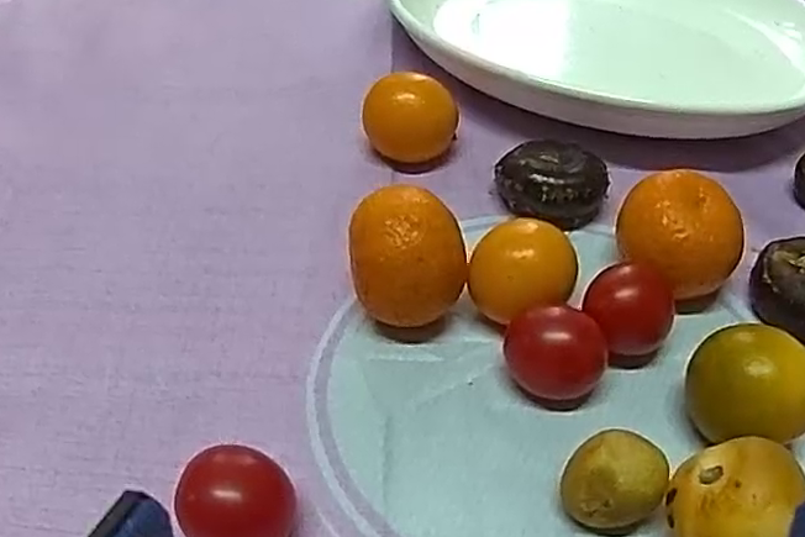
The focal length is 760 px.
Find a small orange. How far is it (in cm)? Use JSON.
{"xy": [680, 222], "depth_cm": 24.5}
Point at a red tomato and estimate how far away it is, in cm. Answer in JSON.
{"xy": [235, 500], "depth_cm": 16.9}
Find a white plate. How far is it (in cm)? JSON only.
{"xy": [592, 27], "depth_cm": 41.6}
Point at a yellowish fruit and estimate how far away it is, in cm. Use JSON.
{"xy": [736, 495], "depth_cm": 16.7}
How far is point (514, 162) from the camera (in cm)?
28.5
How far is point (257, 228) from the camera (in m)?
0.275
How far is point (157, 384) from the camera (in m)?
0.219
